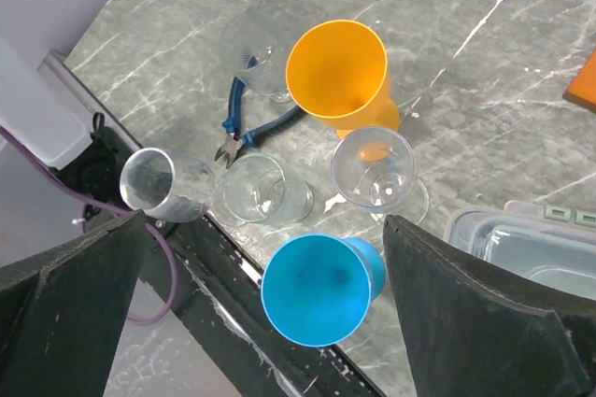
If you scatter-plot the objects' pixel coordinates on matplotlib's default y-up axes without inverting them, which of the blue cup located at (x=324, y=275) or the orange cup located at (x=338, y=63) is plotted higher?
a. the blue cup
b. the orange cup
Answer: a
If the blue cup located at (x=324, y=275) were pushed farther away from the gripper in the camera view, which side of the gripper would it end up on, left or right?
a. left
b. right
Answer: b
